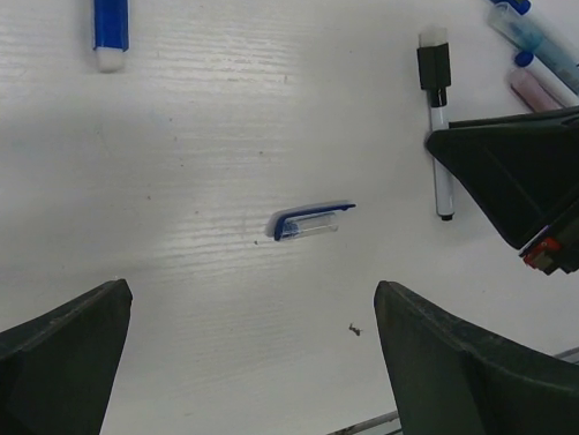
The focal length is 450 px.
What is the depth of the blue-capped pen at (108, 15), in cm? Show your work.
Physical size ~ 1.2 cm
Edges: (94, 15), (128, 15)
Size in the image = 128 - 94 = 34 px
Distance from the camera = focal length * physical size / size in the image = 450 * 1.2 / 34 = 15.9 cm
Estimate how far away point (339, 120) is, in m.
0.23
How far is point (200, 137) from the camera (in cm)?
20.3
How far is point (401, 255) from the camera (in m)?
0.28
